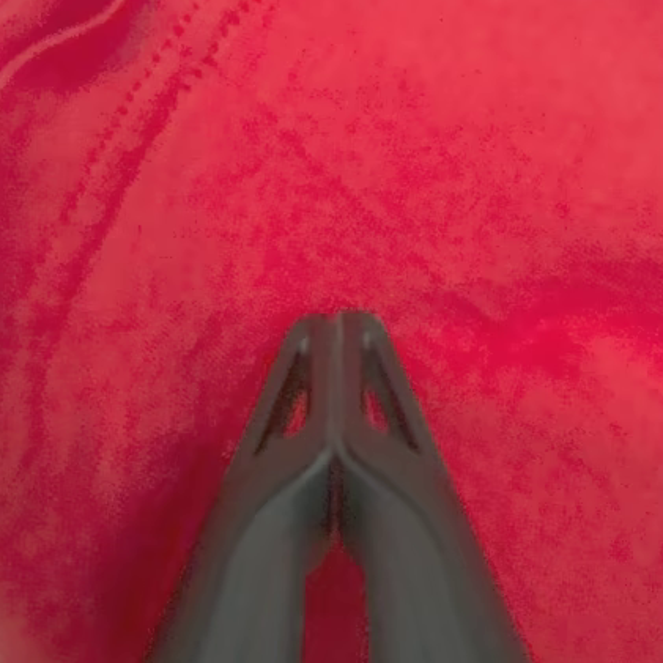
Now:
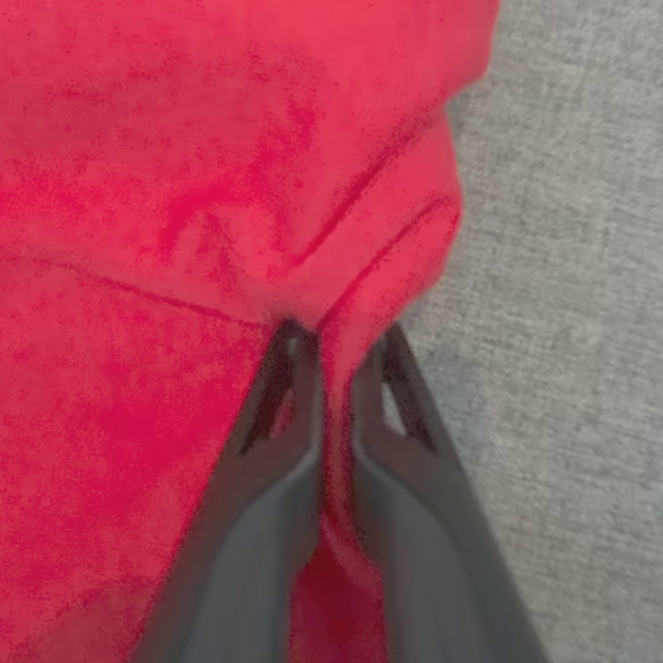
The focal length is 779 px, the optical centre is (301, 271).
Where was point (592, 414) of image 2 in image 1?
out of view
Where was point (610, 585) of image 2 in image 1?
out of view
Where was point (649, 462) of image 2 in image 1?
out of view
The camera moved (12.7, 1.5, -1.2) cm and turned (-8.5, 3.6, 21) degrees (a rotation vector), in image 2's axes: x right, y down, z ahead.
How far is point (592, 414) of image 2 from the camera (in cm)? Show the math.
In image 1: out of view, so can't triangulate
Depth by eye: about 13.5 cm
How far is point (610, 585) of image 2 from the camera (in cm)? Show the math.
In image 1: out of view, so can't triangulate
Depth by eye: about 13.3 cm
